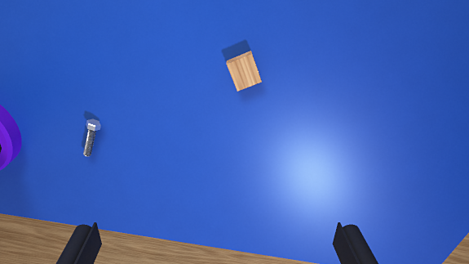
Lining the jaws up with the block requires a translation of 2.4 centimeters right and 1.7 centimeters up.
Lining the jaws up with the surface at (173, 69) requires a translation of 4.1 centimeters left and 1.4 centimeters up.
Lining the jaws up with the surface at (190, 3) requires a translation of 2.3 centimeters left and 7.0 centimeters up.
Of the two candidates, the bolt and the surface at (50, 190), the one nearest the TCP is the bolt.
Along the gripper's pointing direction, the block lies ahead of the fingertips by 18.7 centimeters.
